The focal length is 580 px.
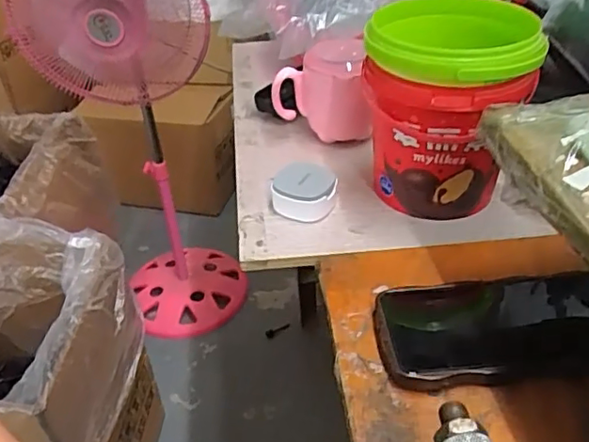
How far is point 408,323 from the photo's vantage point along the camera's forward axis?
0.572 m

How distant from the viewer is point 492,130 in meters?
0.367

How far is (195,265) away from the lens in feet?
4.869

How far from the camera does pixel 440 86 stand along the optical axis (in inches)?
16.65

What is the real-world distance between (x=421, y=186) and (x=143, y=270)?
1134 mm

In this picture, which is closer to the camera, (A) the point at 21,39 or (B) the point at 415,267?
(B) the point at 415,267

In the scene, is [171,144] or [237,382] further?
[171,144]

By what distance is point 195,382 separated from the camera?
1265 mm

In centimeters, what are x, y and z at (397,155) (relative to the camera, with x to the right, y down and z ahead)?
(8.5, -5.4, 48.3)

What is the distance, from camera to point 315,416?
1.193m

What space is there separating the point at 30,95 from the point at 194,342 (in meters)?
0.850

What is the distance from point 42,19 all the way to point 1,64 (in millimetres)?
690

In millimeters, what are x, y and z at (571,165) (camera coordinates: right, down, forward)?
(145, -29, 309)

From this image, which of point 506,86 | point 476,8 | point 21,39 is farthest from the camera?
point 21,39

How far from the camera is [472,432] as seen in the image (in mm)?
262

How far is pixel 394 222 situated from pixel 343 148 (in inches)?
5.38

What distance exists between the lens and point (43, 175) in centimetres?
113.4

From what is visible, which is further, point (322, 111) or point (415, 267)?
point (322, 111)

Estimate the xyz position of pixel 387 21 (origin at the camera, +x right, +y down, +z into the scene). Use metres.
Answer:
(0.080, -0.173, 0.505)

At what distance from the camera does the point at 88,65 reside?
102.9cm

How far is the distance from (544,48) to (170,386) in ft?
3.474

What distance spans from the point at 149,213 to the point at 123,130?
0.313 m

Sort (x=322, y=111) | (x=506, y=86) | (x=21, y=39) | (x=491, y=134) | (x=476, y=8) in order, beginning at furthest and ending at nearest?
1. (x=21, y=39)
2. (x=322, y=111)
3. (x=476, y=8)
4. (x=506, y=86)
5. (x=491, y=134)
